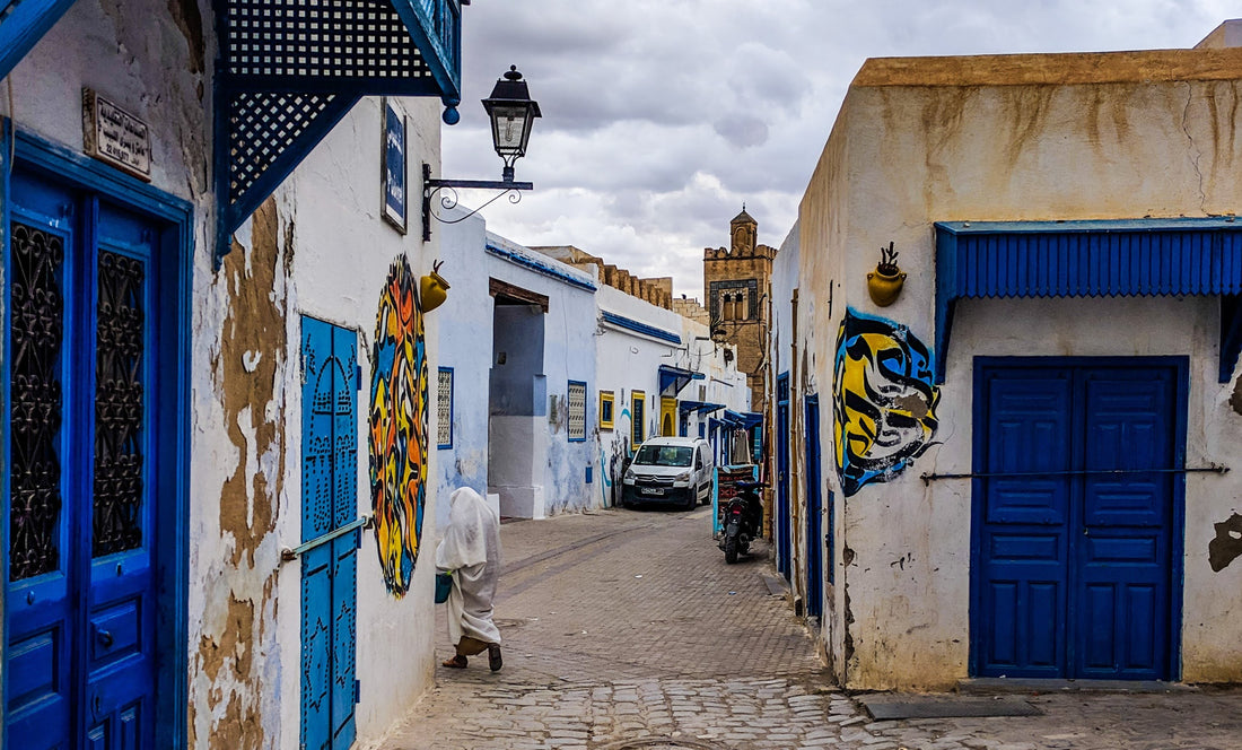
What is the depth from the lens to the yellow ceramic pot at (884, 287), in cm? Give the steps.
Edges: (866, 278), (905, 278)
Physical size parallel to the image plane: about 25.3 cm
Apparent size = 905 - 866 = 39 px
Focal length: about 1150 px
Depth = focal length * physical size / apparent size = 1150 * 25.3 / 39 = 746.0 cm
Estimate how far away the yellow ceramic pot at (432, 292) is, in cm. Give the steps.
Edges: (433, 271), (433, 310)
Physical size parallel to the image plane: about 27.2 cm
Apparent size = 310 - 271 = 39 px
Depth = focal length * physical size / apparent size = 1150 * 27.2 / 39 = 802.1 cm
